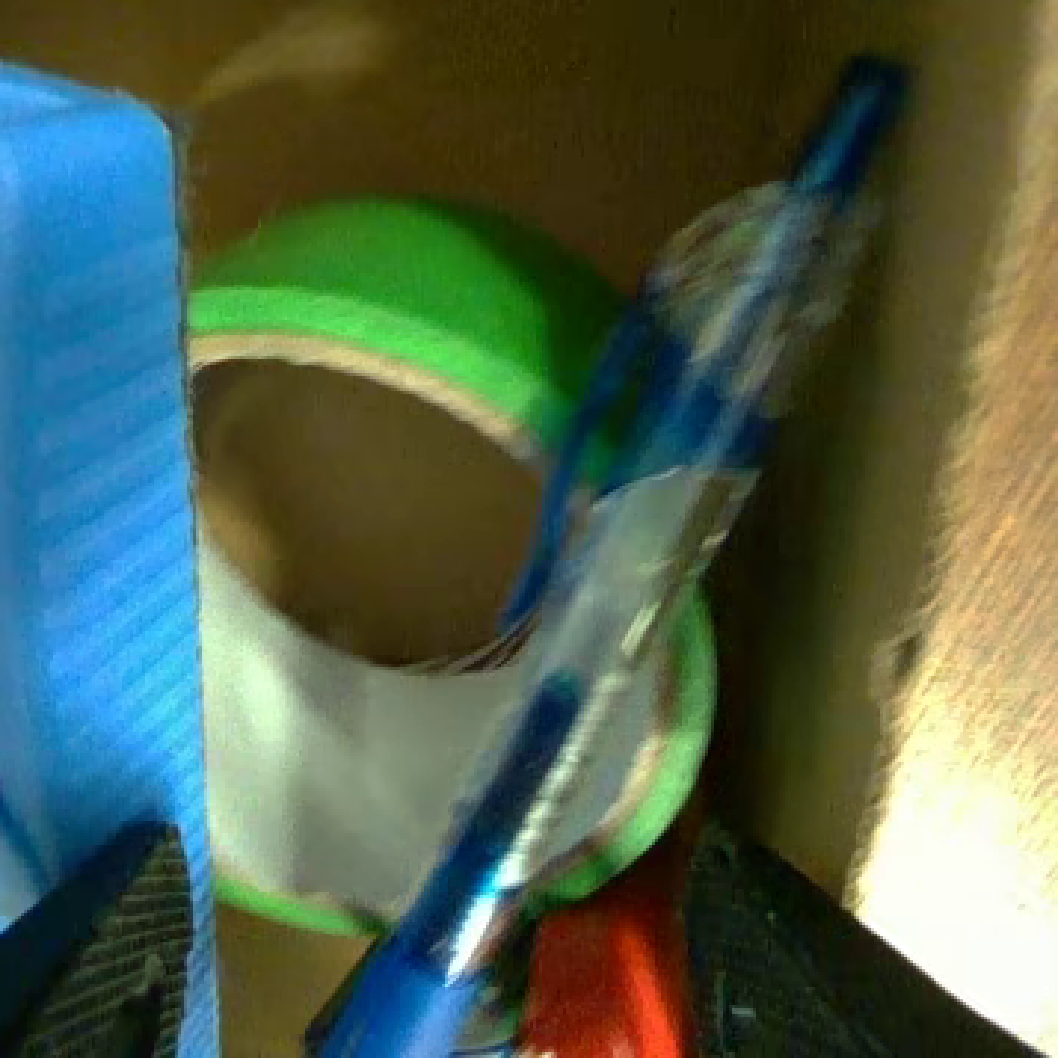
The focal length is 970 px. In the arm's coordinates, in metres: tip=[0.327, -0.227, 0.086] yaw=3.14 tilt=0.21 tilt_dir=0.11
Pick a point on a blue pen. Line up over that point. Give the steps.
Blue pen: pixel (451, 929)
Going straight down, the gripper lands at: (441, 867)
Offset right in the image ~ 0.003 m
Offset up in the image ~ -0.001 m
Image right, in the arm's axes = (cos(yaw), sin(yaw)) = (cos(3.14), sin(3.14)) = (-1.000, 0.002)
Image up, in the arm's axes = (-sin(yaw), cos(yaw)) = (-0.002, -1.000)
Move = offset right * image right + offset up * image up = 0.003 * (-1.000, 0.002) + (-0.001) * (-0.002, -1.000) = (-0.003, 0.001) m
Goal = tip + move = (0.327, -0.227) + (-0.003, 0.001) = (0.324, -0.226) m
Distance to move = sqrt((-0.003)**2 + 0.001**2) = 0.003 m
Lined up before the move (within 0.02 m)? 0.003 < 0.02, so yes
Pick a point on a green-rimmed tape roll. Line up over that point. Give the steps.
Green-rimmed tape roll: pixel (404, 291)
Going straight down, the gripper lands at: (441, 867)
Offset right in the image ~ -0.010 m
Offset up in the image ~ 0.050 m
Image right, in the arm's axes = (cos(yaw), sin(yaw)) = (cos(3.14), sin(3.14)) = (-1.000, 0.002)
Image up, in the arm's axes = (-sin(yaw), cos(yaw)) = (-0.002, -1.000)
Move = offset right * image right + offset up * image up = -0.010 * (-1.000, 0.002) + 0.050 * (-0.002, -1.000) = (0.010, -0.050) m
Goal = tip + move = (0.327, -0.227) + (0.010, -0.050) = (0.337, -0.277) m
Distance to move = sqrt(0.010**2 + (-0.050)**2) = 0.051 m
Lined up before the move (within 0.02 m)? 0.051 >= 0.02, so no
